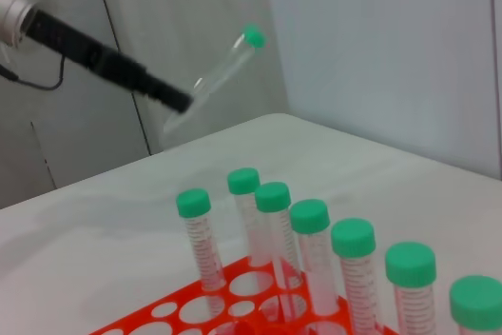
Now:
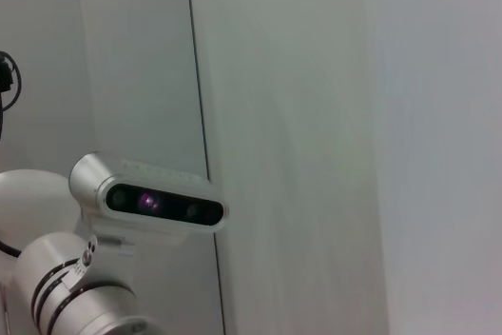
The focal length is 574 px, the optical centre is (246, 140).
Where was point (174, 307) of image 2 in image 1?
[95, 131]
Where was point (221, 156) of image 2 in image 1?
out of view
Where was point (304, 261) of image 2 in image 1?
[208, 58]
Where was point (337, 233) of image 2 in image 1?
[234, 21]
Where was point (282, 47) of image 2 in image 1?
out of view
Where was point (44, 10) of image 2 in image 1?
out of view
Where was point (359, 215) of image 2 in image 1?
out of view
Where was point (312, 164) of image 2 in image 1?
out of view
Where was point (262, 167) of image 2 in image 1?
out of view
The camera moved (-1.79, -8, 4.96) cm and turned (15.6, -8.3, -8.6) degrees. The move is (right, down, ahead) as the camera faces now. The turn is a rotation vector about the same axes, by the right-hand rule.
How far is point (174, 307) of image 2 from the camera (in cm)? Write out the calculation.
Same point in image 1: (95, 131)
Lens distortion: small
Corrected for the turn = (95, 131) rotated by (-15.6, 8.3, 8.6) degrees = (170, 272)
Disparity in y = 272 - 307 = -35 px
Pixels from centre = 272 - 140 = 132 px
Depth = (focal length * move down - pixels from centre * move ahead) / disparity = (574 * (-8) - 132 * 4.96) / (-35) = (-4592 - 654.72) / (-35) = -5246.72 / (-35) = 149.9 cm
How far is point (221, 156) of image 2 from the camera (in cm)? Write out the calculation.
Same point in image 1: out of view, so can't triangulate
Depth: about 149.0 cm
